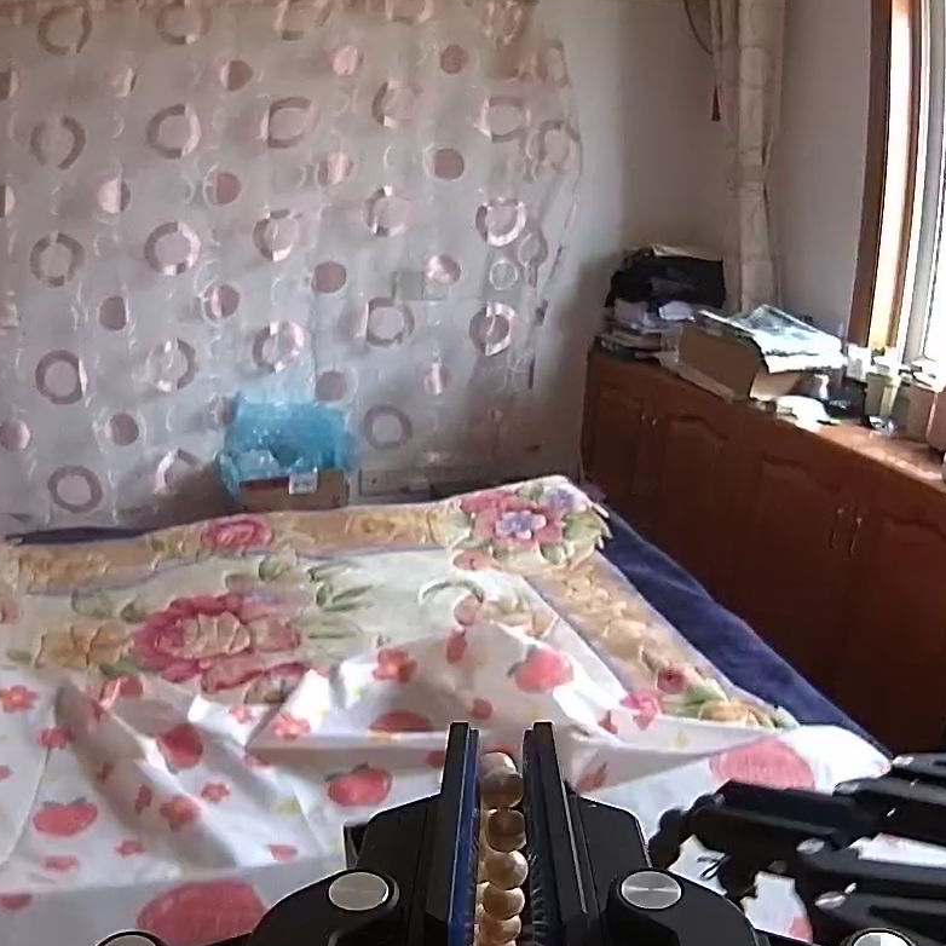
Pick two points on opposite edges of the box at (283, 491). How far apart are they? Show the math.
Actual span: about 29.9 cm
Edges: (238, 496), (349, 486)
Apparent span = sqrt((349 - 238)^2 + (496 - 486)^2) = 111 px
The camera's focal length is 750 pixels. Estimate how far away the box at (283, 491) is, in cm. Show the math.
Distance from the camera = focal length * actual span / apparent span = 750 * 29.9 / 111 = 202.0 cm
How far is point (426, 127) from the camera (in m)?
1.834
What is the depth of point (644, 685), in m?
1.067
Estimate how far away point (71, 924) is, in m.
0.324
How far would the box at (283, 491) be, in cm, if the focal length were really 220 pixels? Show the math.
Distance from the camera = focal length * actual span / apparent span = 220 * 29.9 / 111 = 59.3 cm
